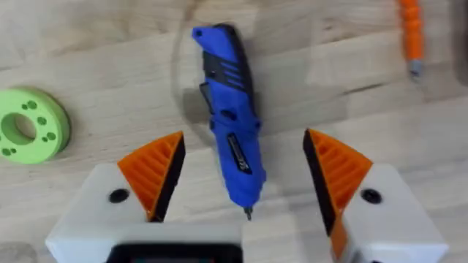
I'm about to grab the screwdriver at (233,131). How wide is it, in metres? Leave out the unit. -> 0.051
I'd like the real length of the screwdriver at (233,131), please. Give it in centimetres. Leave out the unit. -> 21.8
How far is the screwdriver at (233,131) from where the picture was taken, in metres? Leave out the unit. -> 0.277
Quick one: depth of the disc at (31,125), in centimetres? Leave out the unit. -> 31.1
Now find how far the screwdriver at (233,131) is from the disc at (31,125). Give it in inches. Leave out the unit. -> 9.4
